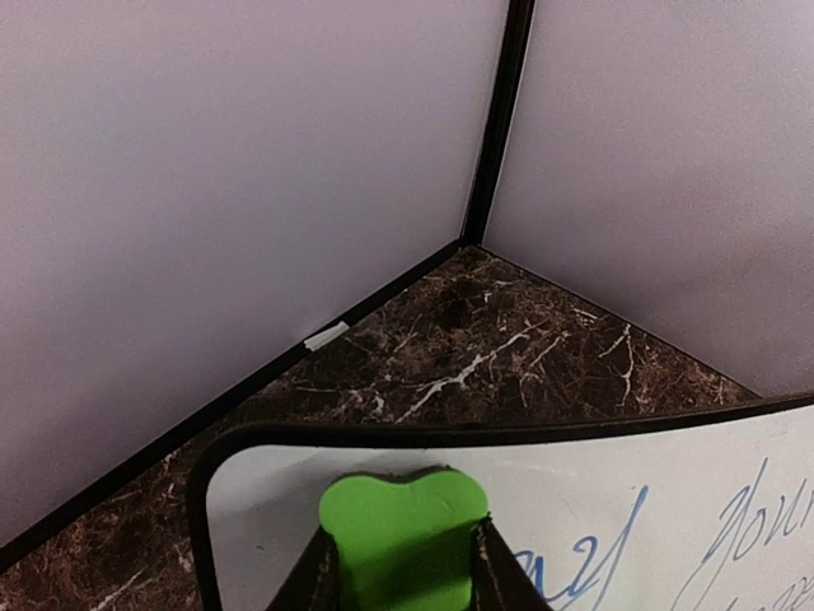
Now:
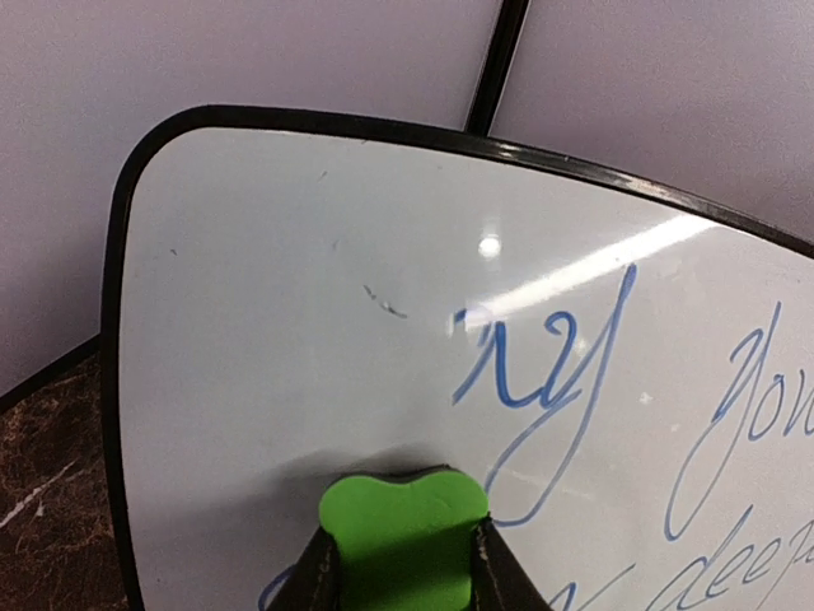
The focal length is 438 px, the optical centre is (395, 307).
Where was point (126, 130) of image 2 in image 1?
[159, 273]
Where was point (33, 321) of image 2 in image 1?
[86, 444]
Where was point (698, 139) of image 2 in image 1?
[689, 205]
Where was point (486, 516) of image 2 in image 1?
on the gripper
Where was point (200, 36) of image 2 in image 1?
[218, 178]
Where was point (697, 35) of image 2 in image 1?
[682, 103]
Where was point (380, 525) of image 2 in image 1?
moved
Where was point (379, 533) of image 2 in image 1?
moved
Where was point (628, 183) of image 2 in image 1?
moved
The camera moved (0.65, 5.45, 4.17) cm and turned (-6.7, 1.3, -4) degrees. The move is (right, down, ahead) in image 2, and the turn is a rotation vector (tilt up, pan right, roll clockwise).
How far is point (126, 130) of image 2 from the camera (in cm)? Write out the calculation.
Same point in image 1: (159, 273)
Lens distortion: too large to triangulate
Depth by eye ≈ 26.2 cm
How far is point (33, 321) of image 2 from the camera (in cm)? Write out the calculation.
Same point in image 1: (86, 444)
Lens distortion: too large to triangulate
Depth by eye ≈ 26.7 cm
